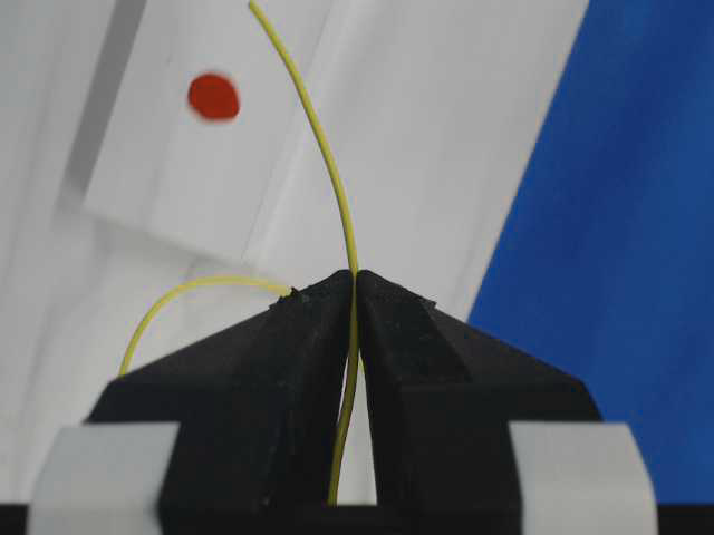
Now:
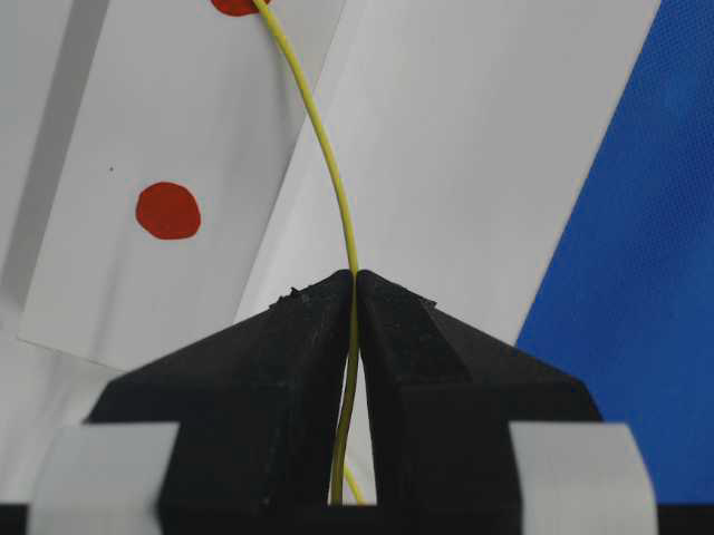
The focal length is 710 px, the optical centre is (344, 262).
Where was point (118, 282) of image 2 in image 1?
[171, 158]
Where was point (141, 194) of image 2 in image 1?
[192, 83]
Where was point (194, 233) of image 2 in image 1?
[235, 117]
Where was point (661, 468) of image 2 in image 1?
[629, 351]
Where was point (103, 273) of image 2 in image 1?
[158, 150]
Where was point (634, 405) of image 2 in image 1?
[604, 293]
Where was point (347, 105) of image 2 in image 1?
[359, 21]
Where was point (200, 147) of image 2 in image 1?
[241, 44]
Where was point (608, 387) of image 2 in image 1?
[582, 276]
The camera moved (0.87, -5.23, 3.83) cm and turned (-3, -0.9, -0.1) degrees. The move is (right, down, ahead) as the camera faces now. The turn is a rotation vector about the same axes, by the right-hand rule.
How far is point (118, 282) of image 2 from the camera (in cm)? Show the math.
Same point in image 1: (171, 158)
Lens distortion: small
Without the rotation = (171, 158) rotated by (3, 0.9, 0.1) degrees = (181, 120)
Disparity in y = 120 − 282 = -162 px
Pixels from centre = 120 − 262 = -142 px
Depth = (focal length × move down − pixels from centre × move ahead) ÷ disparity = (710 × (-5.23) − (-142) × 3.83) ÷ (-162) = (-3713.3 − (-543.86)) ÷ (-162) = -3169.44 ÷ (-162) = 19.6 cm
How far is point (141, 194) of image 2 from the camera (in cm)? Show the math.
Same point in image 1: (192, 83)
Lens distortion: small
Without the rotation = (192, 83) rotated by (3, 0.9, 0.1) degrees = (202, 43)
Disparity in y = 43 − 194 = -151 px
Pixels from centre = 43 − 262 = -219 px
Depth = (focal length × move down − pixels from centre × move ahead) ÷ disparity = (710 × (-5.23) − (-219) × 3.83) ÷ (-151) = (-3713.3 − (-838.77)) ÷ (-151) = -2874.53 ÷ (-151) = 19.0 cm
